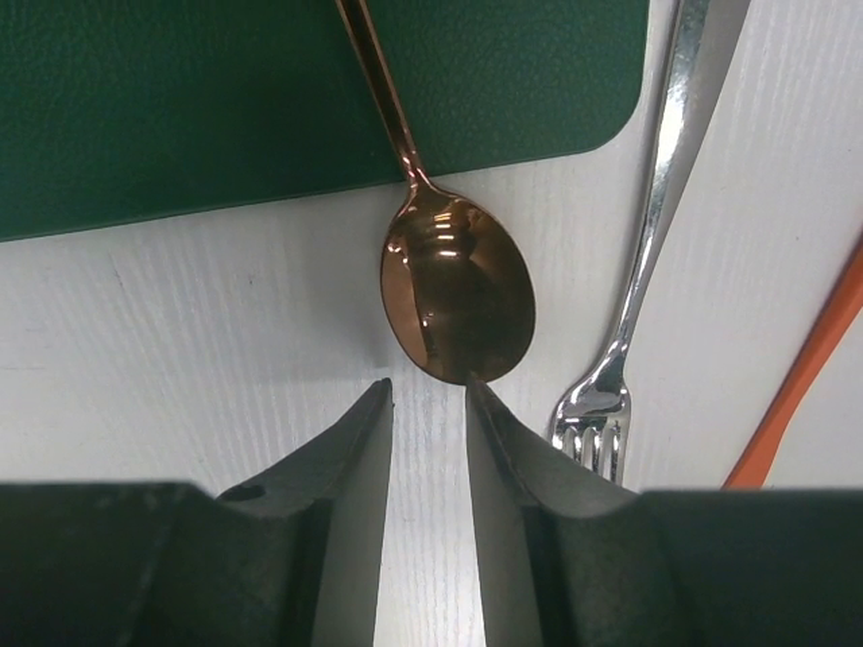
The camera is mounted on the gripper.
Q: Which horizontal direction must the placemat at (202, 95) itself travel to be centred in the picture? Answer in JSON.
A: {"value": "right"}
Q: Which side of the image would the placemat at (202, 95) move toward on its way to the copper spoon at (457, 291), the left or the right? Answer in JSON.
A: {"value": "right"}
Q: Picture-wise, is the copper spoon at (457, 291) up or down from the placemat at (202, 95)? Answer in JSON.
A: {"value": "down"}
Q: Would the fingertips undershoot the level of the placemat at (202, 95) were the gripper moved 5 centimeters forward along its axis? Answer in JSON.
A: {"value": false}
